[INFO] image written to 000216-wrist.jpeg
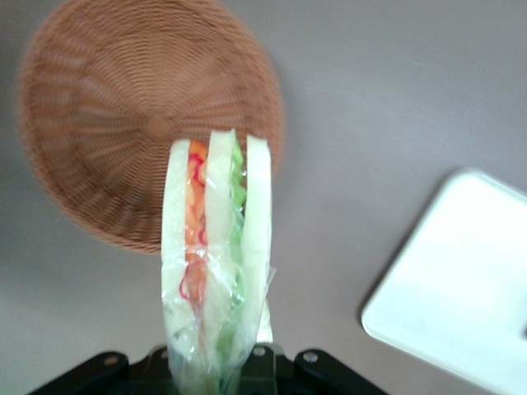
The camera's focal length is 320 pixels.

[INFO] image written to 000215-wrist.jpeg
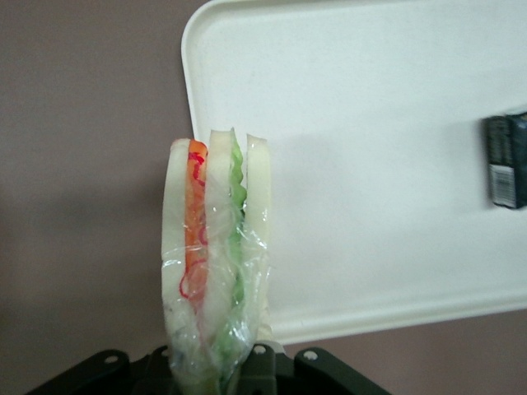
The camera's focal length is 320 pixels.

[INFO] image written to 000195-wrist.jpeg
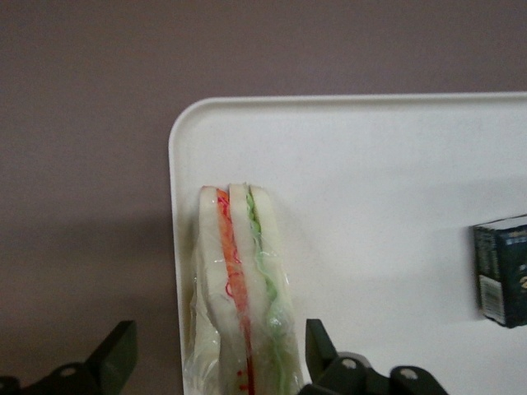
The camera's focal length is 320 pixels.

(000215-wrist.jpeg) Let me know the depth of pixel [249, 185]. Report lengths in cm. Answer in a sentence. Relative to the camera, pixel [249, 185] sits at a depth of 13.7 centimetres.
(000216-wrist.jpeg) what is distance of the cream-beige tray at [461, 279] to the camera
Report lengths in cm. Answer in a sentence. Measured from the camera, the cream-beige tray at [461, 279] is 44.0 centimetres away.
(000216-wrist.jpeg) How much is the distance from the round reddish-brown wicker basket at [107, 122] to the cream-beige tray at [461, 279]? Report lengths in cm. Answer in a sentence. The 3D distance between the round reddish-brown wicker basket at [107, 122] and the cream-beige tray at [461, 279] comes to 51.1 centimetres.
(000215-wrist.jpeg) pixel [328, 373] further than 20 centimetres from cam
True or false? false
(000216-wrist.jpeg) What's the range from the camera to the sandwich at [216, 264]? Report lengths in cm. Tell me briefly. The sandwich at [216, 264] sits 11.9 centimetres from the camera.
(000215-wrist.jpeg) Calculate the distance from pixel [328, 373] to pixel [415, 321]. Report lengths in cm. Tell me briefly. Between pixel [328, 373] and pixel [415, 321], the distance is 22.6 centimetres.
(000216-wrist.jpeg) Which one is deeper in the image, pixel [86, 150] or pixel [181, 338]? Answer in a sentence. When pixel [181, 338] and pixel [86, 150] are compared by camera distance, the farther is pixel [86, 150].
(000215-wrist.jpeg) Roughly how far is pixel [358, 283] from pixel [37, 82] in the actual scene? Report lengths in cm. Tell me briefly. From pixel [358, 283] to pixel [37, 82] it is 29.4 centimetres.
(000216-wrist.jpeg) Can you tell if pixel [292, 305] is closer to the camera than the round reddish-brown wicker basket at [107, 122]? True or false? false
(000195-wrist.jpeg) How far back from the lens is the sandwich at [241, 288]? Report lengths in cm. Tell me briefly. The sandwich at [241, 288] sits 17.8 centimetres from the camera.
